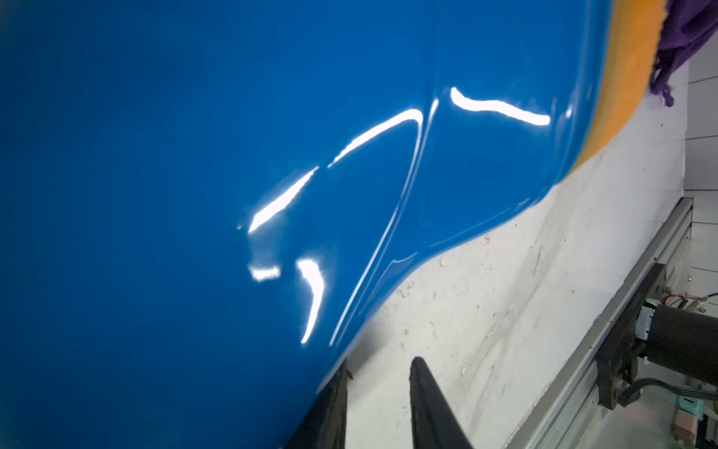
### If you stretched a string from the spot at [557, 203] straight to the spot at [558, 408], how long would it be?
approx 16.8 cm

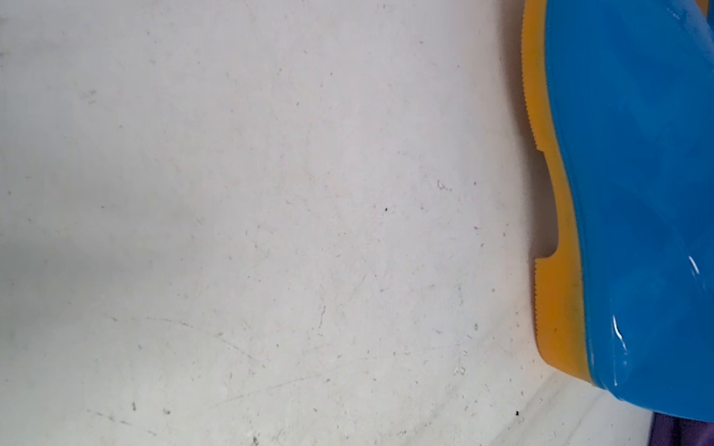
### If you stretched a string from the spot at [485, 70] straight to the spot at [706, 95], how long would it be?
approx 9.0 cm

